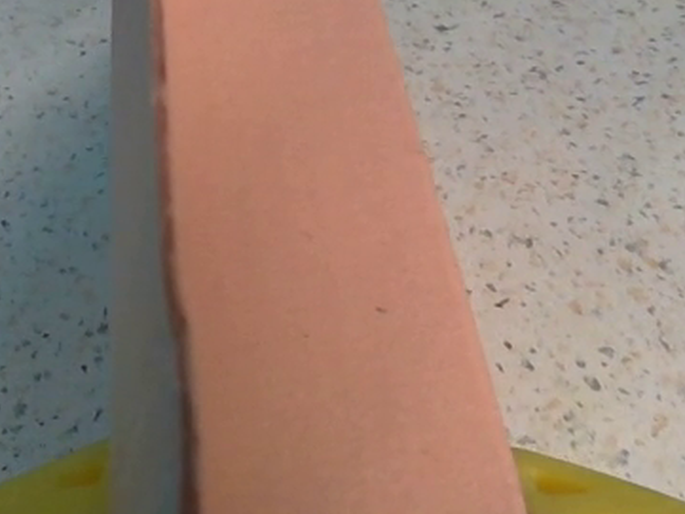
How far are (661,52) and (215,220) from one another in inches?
8.32

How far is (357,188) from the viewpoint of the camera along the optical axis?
0.089 m

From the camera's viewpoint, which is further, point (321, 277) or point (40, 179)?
point (40, 179)

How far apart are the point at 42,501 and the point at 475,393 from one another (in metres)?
0.045

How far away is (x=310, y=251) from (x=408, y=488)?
1.08 inches

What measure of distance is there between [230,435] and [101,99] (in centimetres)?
19.8

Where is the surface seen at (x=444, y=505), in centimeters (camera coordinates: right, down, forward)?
(0.9, 2.3, 6.9)

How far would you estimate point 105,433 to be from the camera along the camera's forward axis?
0.187 m

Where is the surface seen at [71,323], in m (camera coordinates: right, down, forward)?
(-0.075, 0.018, 0.203)

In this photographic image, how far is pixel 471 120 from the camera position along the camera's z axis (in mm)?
233

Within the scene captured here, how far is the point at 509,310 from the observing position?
20.1 centimetres

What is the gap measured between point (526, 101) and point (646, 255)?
62 millimetres

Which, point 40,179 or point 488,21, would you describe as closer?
point 40,179

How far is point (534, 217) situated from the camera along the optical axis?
0.706 feet

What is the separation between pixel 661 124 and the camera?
0.755 feet

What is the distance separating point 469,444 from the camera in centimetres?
7.3

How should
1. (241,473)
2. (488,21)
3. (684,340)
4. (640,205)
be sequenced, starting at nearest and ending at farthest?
(241,473), (684,340), (640,205), (488,21)

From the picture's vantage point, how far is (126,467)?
7.4 cm

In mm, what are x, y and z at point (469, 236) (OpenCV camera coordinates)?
(36, -6, 213)

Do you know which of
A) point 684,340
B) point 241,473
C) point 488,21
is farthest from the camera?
point 488,21

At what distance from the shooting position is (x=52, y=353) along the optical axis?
198 millimetres

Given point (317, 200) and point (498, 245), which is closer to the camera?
point (317, 200)

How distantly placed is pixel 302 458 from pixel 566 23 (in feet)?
0.731
